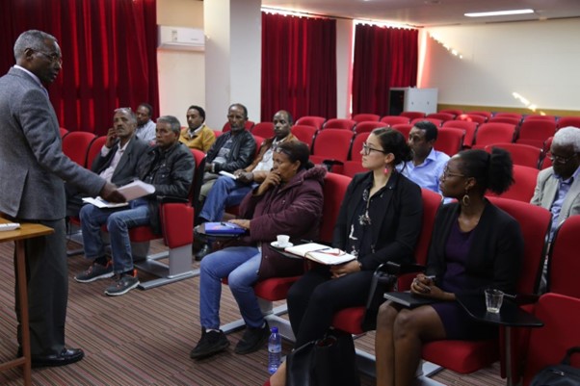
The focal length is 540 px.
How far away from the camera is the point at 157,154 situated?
14.3 ft

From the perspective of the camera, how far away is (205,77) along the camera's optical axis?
870 cm

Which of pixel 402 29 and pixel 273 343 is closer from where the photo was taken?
pixel 273 343

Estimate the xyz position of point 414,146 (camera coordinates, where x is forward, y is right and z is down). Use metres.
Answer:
(4.01, 0.92, -0.34)

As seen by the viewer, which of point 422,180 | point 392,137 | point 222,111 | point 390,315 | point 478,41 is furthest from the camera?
point 478,41

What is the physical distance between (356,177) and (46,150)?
1557 millimetres

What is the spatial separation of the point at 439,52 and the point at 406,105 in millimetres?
1974

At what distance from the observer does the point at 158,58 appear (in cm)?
897

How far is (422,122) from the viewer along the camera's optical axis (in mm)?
4121

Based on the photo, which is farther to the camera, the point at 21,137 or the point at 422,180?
the point at 422,180

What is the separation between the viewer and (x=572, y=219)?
222 centimetres

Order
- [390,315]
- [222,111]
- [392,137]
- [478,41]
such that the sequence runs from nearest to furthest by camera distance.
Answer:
1. [390,315]
2. [392,137]
3. [222,111]
4. [478,41]

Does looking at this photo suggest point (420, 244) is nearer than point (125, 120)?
Yes

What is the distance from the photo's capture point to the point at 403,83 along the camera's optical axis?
45.8 ft

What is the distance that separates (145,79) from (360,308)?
697cm

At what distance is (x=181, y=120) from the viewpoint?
945 centimetres

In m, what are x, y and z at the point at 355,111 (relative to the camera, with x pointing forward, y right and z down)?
(12.86, 1.56, -1.94)

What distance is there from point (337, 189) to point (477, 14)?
10039mm

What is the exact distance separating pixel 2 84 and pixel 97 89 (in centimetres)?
571

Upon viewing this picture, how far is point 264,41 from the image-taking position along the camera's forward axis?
10.7 meters

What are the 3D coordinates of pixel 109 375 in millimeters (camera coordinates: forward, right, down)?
(2846, -948, 960)

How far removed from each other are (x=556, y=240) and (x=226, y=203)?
3213mm

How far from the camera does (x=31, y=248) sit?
9.22ft
